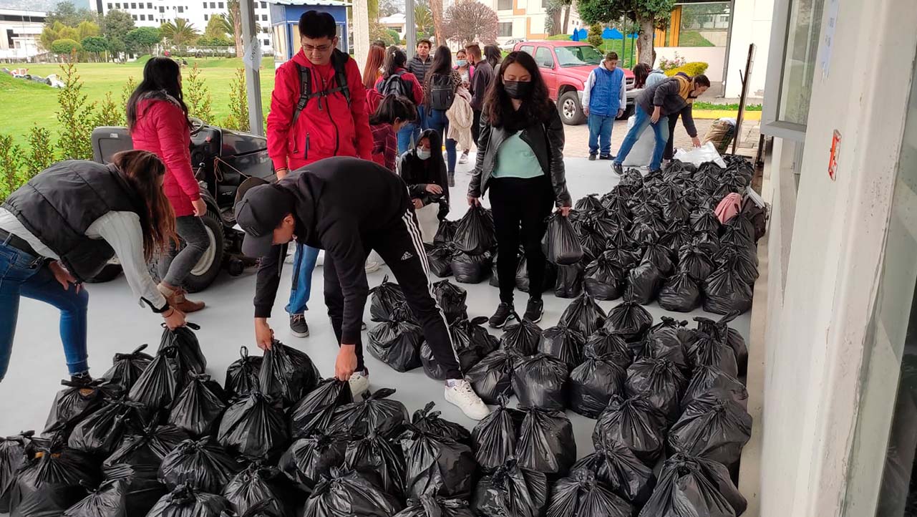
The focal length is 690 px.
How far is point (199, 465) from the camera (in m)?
2.424
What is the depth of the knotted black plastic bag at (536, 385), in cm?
312.1
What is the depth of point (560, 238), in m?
3.914
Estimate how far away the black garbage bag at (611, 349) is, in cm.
332.2
